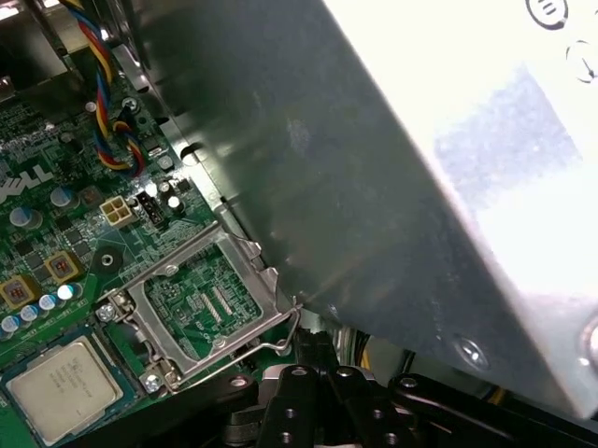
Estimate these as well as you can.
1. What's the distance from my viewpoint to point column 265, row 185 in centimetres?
As far as I can tell, point column 265, row 185 is 9.9 cm from the camera.
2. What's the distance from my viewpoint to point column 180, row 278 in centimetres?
As far as I can tell, point column 180, row 278 is 16.6 cm from the camera.
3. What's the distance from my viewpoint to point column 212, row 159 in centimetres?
As far as I can tell, point column 212, row 159 is 14.9 cm from the camera.
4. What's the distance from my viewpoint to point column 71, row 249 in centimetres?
As far as I can tell, point column 71, row 249 is 15.7 cm from the camera.
